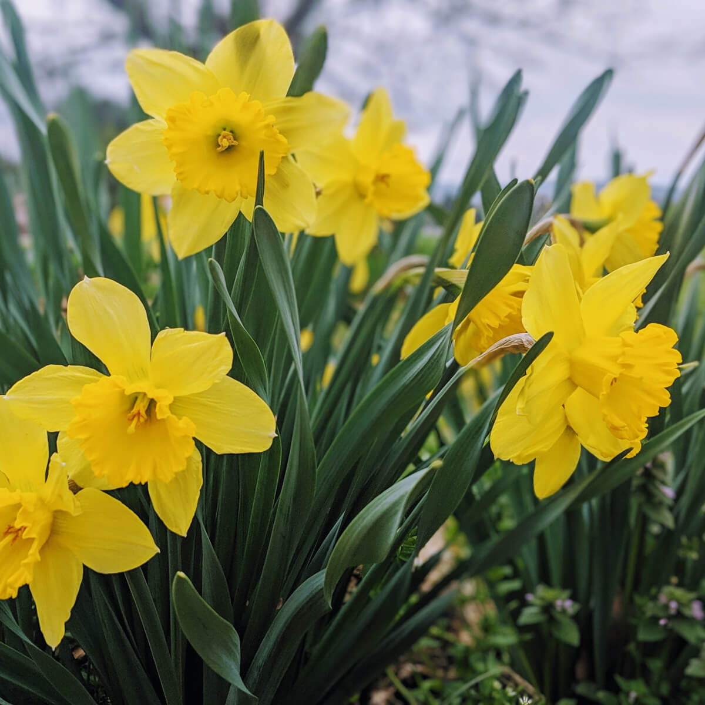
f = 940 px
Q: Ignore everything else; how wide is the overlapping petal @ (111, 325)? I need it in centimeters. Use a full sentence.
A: To fit around the overlapping petal @ (111, 325), the fingers should spread 2.4 cm.
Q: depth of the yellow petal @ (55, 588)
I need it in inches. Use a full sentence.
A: The yellow petal @ (55, 588) sits 12.6 in from the camera.
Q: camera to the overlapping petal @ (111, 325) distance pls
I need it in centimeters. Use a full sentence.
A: From the viewpoint of this photo, the overlapping petal @ (111, 325) is 31.4 cm away.
